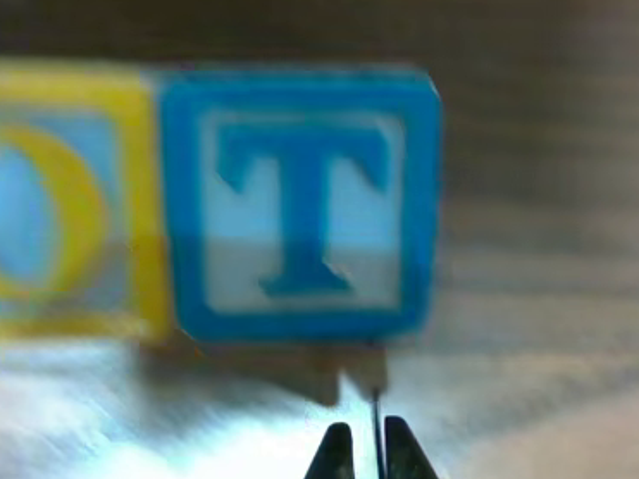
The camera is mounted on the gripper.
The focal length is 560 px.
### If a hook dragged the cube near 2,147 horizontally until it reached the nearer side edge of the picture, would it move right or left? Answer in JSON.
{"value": "left"}

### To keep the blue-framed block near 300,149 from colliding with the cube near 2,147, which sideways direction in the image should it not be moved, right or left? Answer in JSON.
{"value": "left"}

